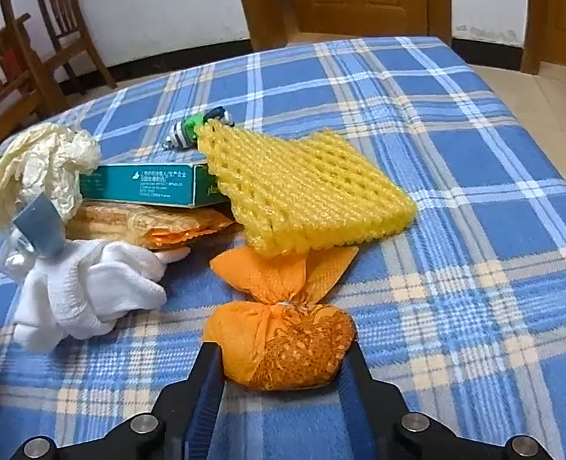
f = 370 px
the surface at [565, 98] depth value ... 119.6 cm.
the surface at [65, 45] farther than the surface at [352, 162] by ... 172.8 cm.
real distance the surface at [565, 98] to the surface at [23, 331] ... 182.4 cm.
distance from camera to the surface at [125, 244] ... 14.4 cm.
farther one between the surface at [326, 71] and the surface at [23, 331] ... The surface at [326, 71].
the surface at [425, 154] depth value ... 19.9 cm.
